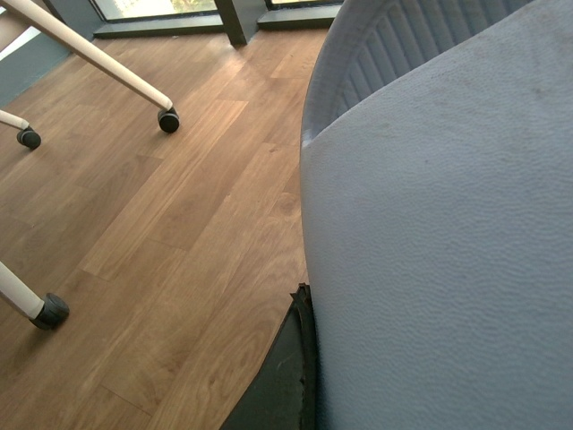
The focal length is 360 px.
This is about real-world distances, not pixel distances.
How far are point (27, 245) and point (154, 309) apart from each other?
43.7 centimetres

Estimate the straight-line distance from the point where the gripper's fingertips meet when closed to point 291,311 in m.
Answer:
0.021

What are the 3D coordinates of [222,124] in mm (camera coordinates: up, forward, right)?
(240, 905, -161)

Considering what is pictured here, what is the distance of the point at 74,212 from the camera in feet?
2.804

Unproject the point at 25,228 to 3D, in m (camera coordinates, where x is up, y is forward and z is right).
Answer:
(-0.022, 0.869, -0.640)

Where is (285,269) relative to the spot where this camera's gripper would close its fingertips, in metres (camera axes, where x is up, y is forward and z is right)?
(-0.065, 0.524, -0.010)

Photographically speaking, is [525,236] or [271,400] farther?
[525,236]

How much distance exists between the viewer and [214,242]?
2.275ft

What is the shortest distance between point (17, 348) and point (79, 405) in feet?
0.687

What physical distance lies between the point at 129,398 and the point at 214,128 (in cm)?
62.5

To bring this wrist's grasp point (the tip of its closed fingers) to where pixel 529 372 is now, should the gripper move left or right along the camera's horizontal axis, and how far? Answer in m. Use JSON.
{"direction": "right", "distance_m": 0.047}

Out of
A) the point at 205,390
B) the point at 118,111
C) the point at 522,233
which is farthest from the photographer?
the point at 118,111

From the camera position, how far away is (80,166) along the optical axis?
0.965 m

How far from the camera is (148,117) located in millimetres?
1023

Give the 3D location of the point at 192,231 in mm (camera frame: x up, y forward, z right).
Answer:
(-24, 724, -190)

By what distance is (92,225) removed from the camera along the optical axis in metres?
0.813

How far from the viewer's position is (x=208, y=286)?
63.3 cm

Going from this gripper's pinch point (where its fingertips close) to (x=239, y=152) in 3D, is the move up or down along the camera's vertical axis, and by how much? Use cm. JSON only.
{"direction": "up", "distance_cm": 17.7}

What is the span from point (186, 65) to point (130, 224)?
0.613 meters

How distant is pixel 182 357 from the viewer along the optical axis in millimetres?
561

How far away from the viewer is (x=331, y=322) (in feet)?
0.254

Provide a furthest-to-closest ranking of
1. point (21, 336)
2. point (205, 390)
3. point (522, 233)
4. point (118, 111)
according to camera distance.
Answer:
point (118, 111) > point (21, 336) > point (205, 390) > point (522, 233)

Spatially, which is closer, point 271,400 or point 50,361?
point 271,400

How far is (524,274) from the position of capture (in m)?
0.082

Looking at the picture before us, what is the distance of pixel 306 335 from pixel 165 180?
829 mm

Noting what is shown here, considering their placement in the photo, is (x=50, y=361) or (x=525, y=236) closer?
(x=525, y=236)

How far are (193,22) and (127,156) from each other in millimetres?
580
